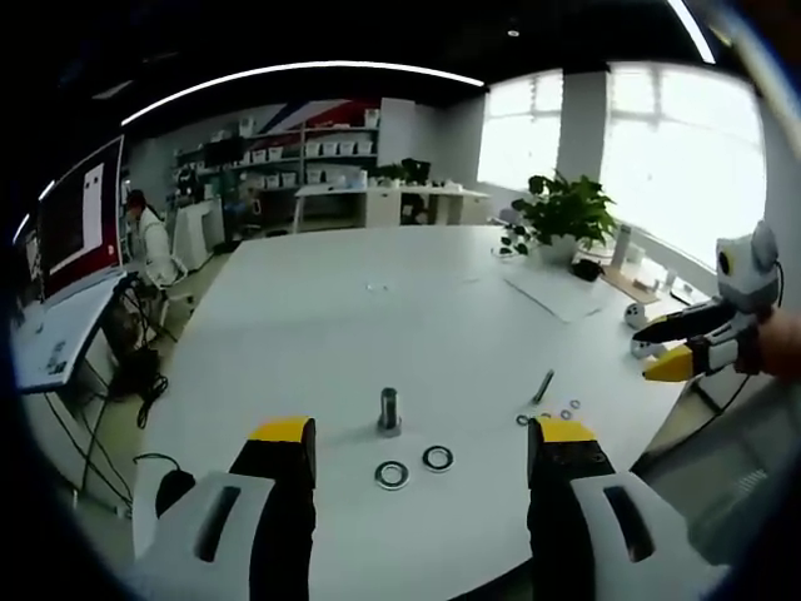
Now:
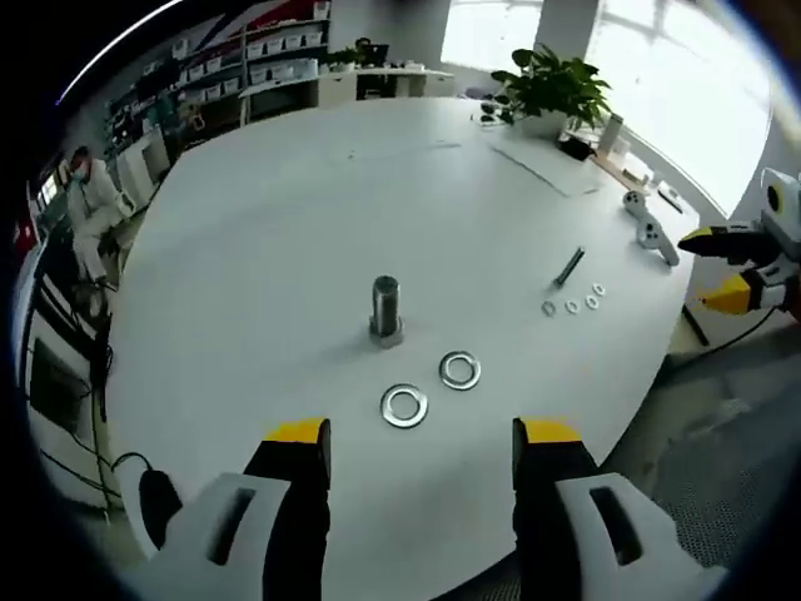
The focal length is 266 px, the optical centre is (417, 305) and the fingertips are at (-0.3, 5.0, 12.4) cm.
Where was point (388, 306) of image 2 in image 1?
[390, 407]
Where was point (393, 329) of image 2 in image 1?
[394, 424]
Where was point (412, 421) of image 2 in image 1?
[397, 486]
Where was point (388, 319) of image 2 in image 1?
[390, 417]
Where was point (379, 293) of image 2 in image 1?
[385, 398]
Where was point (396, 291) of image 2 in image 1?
[394, 397]
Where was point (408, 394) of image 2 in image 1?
[396, 468]
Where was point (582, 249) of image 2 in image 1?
[554, 370]
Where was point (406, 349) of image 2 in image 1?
[401, 440]
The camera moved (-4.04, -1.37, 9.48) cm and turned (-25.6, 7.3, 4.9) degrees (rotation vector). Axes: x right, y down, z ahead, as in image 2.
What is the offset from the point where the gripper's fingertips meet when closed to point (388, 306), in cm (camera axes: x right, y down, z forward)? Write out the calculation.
In image 1: (390, 407)
Lens distortion: small
Without the rotation = (390, 407) rotated by (25.6, -7.3, -4.9) degrees = (361, 287)
Shift in x = 361 - 388 = -27 px
Pixels from centre = 361 - 417 = -56 px
Depth = (focal length * move right - pixels from centre * move ahead) / shift = (266 * (-4.04) - (-56) * 9.48) / (-27) = (-1074.64 - (-530.88)) / (-27) = -543.76 / (-27) = 20.1 cm
Right of the camera = (x - centre x) * depth / focal length = (388 - 417) * 20.1 / 266 = -2.2 cm
Down from the camera = (y - centre y) * depth / focal length = (306 - 305) * 20.1 / 266 = 0.1 cm
Offset = (right, down, depth) - fingertips = (-2.2, 0.1, 20.1) - (-0.3, 5.0, 12.4) = (-1.9, -4.9, 7.7) cm
Would closing now pinch that exact spot? no
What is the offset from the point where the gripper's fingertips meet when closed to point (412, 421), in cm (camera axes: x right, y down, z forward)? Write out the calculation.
In image 1: (397, 486)
Lens distortion: too large to triangulate
Estimated depth: about 19.0 cm
Right of the camera: about -0.4 cm
Down from the camera: about 8.9 cm
Offset = (right, down, depth) - fingertips = (-0.4, 8.9, 19.0) - (-0.3, 5.0, 12.4) = (-0.1, 3.9, 6.6) cm
Would closing now pinch that exact spot? no
